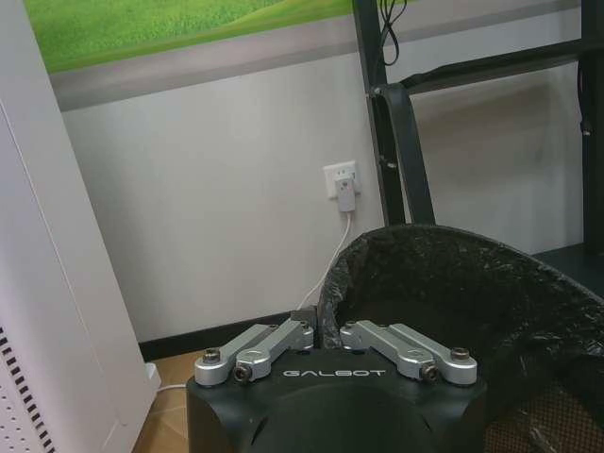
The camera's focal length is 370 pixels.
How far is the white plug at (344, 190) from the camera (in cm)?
96.2
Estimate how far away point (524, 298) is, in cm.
28.2
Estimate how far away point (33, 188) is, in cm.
53.1
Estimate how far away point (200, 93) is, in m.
0.895
